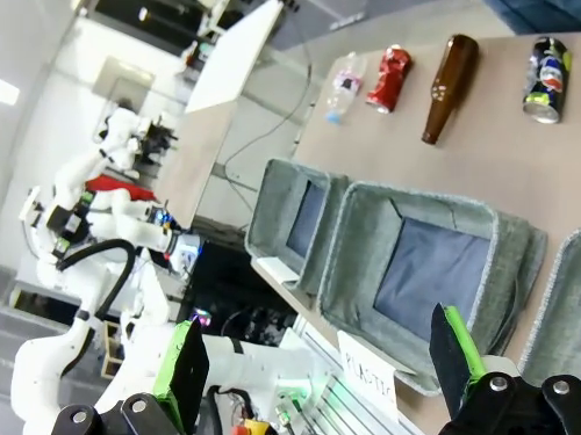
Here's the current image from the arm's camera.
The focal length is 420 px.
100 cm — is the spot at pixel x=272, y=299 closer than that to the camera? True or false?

false

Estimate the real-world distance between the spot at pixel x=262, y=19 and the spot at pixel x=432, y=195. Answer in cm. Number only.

179.4

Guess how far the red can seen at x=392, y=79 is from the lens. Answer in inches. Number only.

30.7

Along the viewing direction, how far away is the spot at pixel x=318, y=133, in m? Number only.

1.029

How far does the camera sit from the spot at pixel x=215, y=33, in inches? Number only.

171.8

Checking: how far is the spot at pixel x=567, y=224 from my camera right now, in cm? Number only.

42.4

